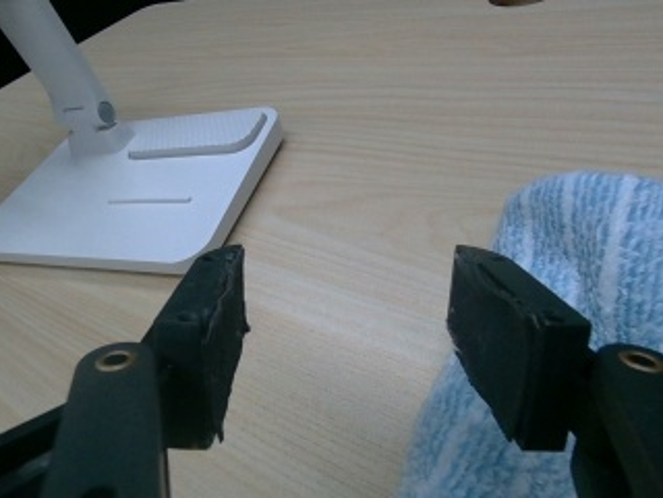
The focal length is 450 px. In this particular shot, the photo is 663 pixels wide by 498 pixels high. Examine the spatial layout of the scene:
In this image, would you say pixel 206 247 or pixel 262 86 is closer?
pixel 206 247

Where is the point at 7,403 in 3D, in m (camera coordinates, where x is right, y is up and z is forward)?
(-0.133, -0.063, 0.176)

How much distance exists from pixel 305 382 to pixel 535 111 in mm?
184

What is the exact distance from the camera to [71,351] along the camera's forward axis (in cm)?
18.9

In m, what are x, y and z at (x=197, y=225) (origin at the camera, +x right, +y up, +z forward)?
(-0.064, 0.012, 0.214)

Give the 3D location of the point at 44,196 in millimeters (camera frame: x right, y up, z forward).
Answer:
(-178, 33, 269)

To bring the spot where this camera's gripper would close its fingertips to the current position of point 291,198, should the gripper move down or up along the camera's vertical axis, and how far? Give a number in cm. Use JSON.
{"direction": "up", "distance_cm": 3.3}

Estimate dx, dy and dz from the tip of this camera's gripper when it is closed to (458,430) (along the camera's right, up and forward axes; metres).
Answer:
(0.026, -0.034, -0.011)

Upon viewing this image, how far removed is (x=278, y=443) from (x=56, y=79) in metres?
0.26

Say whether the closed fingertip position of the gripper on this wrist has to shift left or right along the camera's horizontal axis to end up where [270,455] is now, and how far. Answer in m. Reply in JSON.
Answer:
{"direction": "left", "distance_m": 0.022}

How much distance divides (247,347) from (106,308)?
0.08 meters

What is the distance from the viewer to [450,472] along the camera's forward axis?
9.4 cm

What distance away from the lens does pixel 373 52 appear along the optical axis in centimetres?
33.9

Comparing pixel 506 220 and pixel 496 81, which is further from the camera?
pixel 496 81

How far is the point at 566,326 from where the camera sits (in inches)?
2.64

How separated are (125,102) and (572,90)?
1.135 ft

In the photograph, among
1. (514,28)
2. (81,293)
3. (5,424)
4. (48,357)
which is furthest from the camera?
(514,28)

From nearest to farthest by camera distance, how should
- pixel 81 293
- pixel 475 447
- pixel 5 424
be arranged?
pixel 475 447 < pixel 5 424 < pixel 81 293

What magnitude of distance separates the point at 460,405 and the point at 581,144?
15.8cm

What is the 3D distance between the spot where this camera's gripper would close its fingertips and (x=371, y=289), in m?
0.07

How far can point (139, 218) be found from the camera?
228 millimetres

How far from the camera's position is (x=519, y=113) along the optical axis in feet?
0.79

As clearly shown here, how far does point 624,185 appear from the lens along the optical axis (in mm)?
124

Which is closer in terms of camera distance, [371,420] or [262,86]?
[371,420]

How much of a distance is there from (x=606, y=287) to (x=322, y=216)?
0.412 ft

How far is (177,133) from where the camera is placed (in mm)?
272

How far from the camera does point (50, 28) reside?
25.2 centimetres
